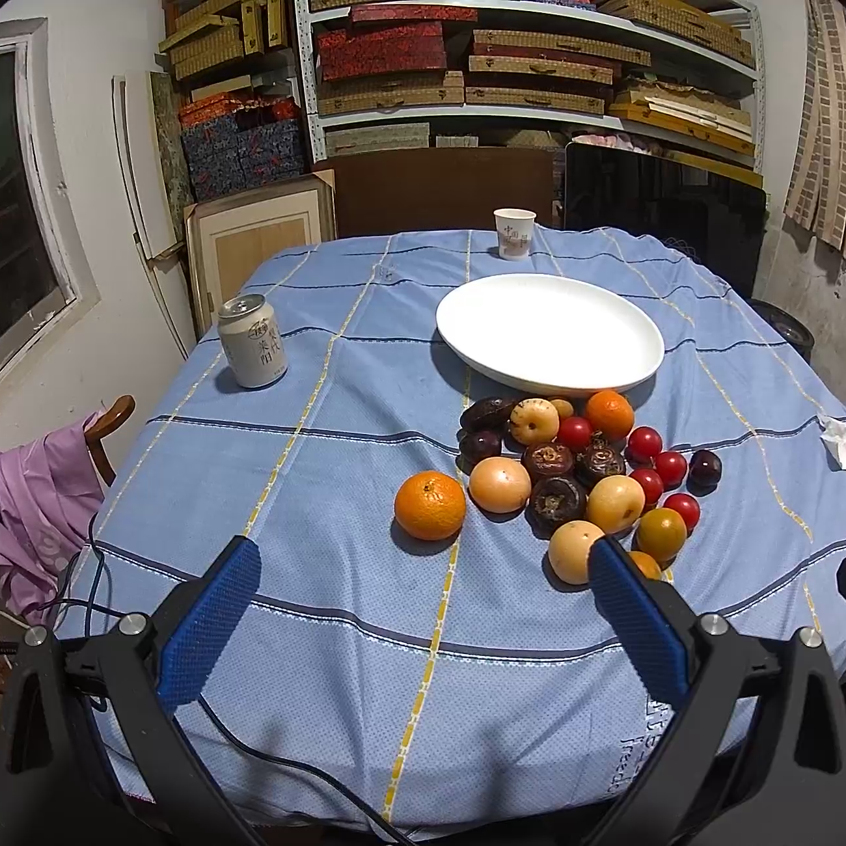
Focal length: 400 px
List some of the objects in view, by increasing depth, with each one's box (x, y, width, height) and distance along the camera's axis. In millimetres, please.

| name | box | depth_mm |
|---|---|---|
| pale yellow round fruit | [629, 551, 32, 29] | 201 |
| pale yellow round fruit | [548, 521, 55, 64] | 223 |
| pale yellow round fruit | [586, 475, 59, 59] | 241 |
| red cherry tomato | [662, 493, 39, 39] | 242 |
| red cherry tomato | [630, 468, 34, 38] | 258 |
| pale yellow round fruit | [469, 457, 63, 57] | 269 |
| red cherry tomato | [654, 452, 34, 37] | 270 |
| red cherry tomato | [627, 427, 36, 38] | 291 |
| red cherry tomato | [556, 416, 37, 36] | 305 |
| pale yellow round fruit | [510, 398, 50, 48] | 308 |
| white beverage can | [218, 294, 70, 95] | 367 |
| white oval plate | [436, 273, 228, 123] | 442 |
| white paper cup | [494, 208, 42, 52] | 596 |
| wooden picture frame | [185, 171, 151, 166] | 1315 |

